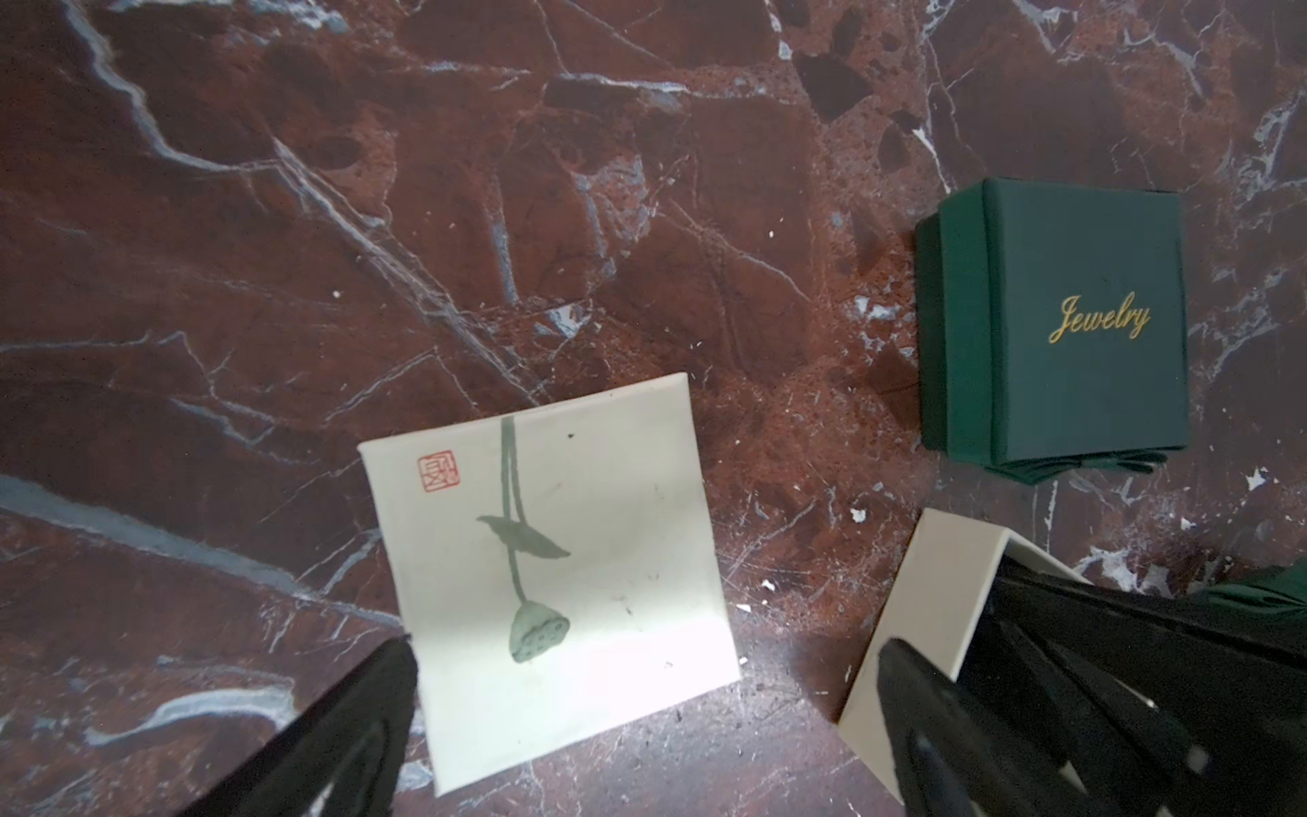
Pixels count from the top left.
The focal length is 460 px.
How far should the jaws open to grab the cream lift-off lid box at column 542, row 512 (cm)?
8.4 centimeters.

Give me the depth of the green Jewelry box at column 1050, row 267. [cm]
14.6 centimeters.

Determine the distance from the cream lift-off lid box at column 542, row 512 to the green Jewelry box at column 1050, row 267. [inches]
6.8 inches.

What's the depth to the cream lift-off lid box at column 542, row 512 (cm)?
12.4 centimeters.

